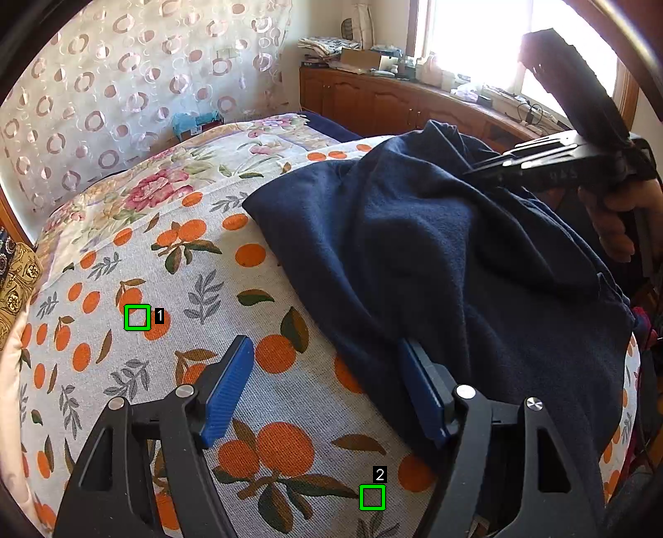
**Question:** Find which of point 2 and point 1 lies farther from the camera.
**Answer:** Point 1.

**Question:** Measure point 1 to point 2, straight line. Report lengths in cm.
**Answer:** 16.1 cm.

